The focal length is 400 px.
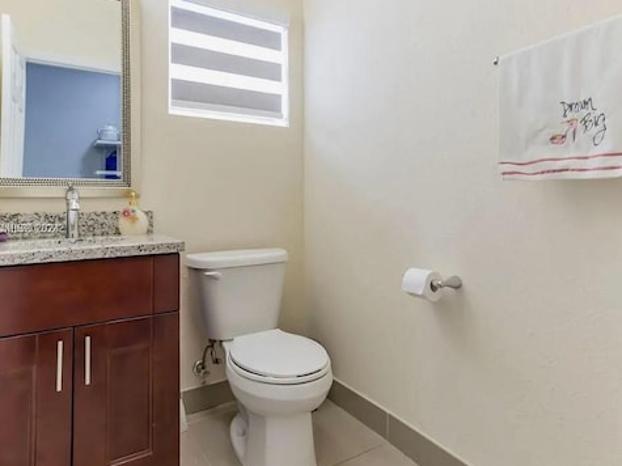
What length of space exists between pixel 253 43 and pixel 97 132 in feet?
3.05

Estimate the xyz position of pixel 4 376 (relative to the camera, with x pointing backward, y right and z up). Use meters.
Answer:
(-1.11, -0.84, -0.39)

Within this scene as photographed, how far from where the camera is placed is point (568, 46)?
97 cm

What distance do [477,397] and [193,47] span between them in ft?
6.36

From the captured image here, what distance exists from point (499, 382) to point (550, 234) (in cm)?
50

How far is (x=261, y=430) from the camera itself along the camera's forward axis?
4.87 feet

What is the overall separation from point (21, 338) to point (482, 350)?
4.56ft

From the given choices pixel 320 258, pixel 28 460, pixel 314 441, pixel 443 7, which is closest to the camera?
pixel 28 460

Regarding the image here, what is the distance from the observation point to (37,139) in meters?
1.58

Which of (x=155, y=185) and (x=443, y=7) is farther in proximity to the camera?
(x=155, y=185)

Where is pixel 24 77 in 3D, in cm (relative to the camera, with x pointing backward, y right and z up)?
(-155, -111, 60)

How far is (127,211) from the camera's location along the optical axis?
170 centimetres

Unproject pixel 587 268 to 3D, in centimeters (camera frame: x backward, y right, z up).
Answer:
(-105, 73, -9)

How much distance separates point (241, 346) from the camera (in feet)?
5.24

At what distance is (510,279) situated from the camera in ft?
4.03

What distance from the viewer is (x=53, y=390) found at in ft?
3.85

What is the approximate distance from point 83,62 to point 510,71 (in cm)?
160

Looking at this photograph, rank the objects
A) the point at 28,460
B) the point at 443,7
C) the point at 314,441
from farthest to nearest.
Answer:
the point at 314,441
the point at 443,7
the point at 28,460

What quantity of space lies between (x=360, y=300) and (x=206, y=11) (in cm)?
159

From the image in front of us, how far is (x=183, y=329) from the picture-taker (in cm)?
190

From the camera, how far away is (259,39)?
2120mm

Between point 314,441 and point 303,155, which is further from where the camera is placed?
point 303,155
